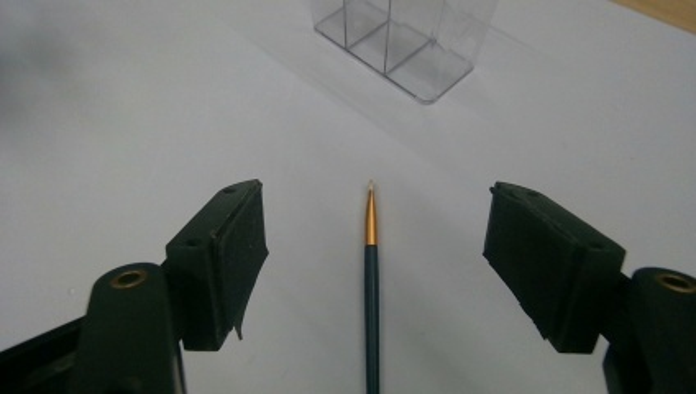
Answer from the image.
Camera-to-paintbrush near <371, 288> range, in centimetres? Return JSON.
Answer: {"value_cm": 19.1}
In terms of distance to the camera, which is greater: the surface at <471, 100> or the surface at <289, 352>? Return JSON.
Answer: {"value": "surface at <471, 100>"}
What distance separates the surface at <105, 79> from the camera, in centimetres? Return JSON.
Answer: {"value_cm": 28.1}
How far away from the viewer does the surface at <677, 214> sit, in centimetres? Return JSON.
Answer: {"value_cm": 21.1}
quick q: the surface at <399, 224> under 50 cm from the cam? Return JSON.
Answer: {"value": true}
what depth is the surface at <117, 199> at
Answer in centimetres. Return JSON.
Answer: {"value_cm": 22.8}
